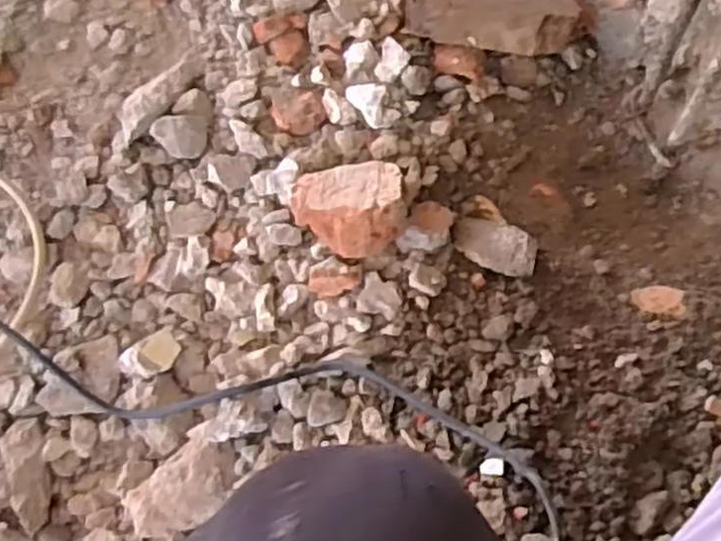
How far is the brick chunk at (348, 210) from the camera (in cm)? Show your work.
Edge pixels: (289, 205), (408, 205)
Physical size ≈ 10.0 cm
Apparent size = 408 - 289 = 119 px
Focal length ≈ 770 px
Depth = focal length * physical size / apparent size = 770 * 10.0 / 119 = 64.7 cm
